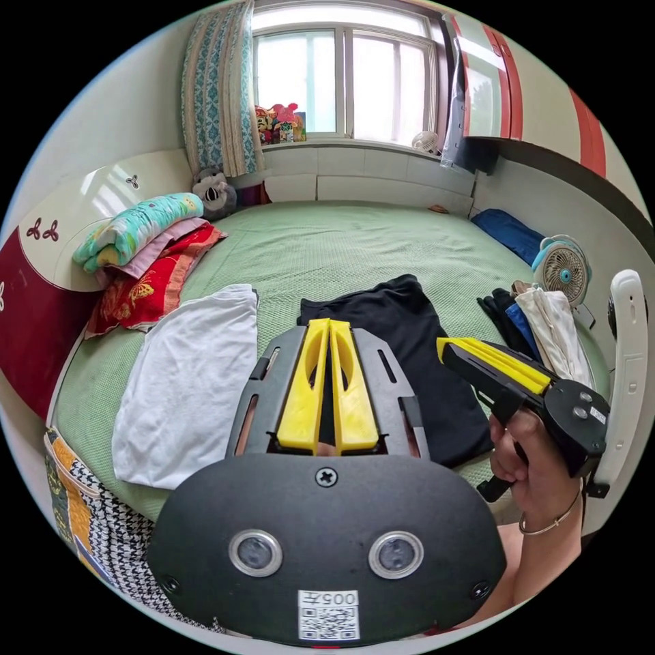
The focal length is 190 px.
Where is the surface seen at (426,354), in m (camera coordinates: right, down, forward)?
(0.190, 0.047, 0.350)

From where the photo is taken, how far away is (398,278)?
0.472m

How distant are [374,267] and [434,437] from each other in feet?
1.605

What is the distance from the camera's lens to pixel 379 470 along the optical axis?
1.89 inches

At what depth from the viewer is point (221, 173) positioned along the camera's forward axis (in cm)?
92.2

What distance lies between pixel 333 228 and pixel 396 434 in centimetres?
94.1

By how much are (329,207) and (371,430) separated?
54.49 inches

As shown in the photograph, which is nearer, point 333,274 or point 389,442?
point 389,442

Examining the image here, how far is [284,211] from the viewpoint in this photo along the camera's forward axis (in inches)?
42.48

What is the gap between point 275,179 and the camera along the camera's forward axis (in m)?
1.140

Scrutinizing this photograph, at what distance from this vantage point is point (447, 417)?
26.8cm

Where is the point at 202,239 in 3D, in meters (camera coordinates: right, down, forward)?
(-0.561, -0.401, 0.677)

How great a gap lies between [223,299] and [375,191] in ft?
4.802

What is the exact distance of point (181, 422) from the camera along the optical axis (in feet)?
0.756

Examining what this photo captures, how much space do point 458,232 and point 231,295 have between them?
4.162 ft

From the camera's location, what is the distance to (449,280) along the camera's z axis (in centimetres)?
53.5

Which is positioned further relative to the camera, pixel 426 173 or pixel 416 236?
pixel 426 173

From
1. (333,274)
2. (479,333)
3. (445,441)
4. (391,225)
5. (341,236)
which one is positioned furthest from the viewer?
(391,225)

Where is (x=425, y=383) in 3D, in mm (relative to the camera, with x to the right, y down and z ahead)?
(171, 95, 313)

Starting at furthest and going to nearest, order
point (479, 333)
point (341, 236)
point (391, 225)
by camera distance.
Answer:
point (391, 225) > point (341, 236) > point (479, 333)

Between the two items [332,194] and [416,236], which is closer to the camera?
[416,236]

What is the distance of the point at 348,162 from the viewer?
1.087 meters

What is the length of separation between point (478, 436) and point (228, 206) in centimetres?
160.7
